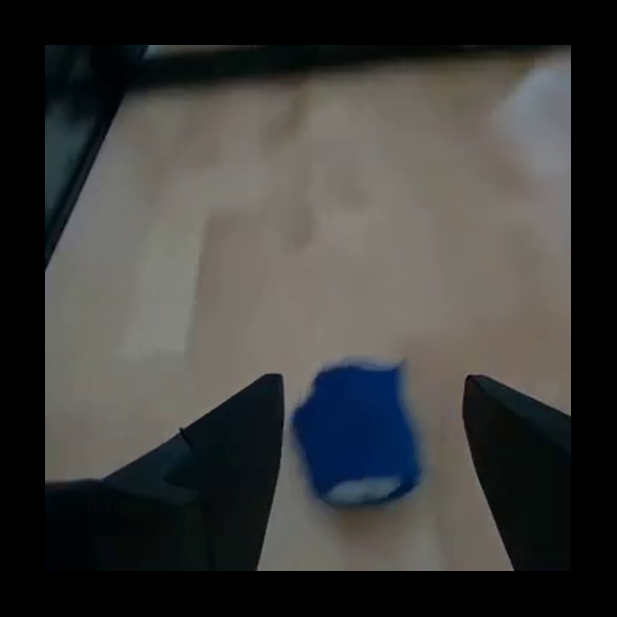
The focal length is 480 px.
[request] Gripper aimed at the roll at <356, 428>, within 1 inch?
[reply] No.
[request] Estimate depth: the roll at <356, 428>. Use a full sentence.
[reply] Relative to the camera, the roll at <356, 428> sits at a depth of 8.3 inches.
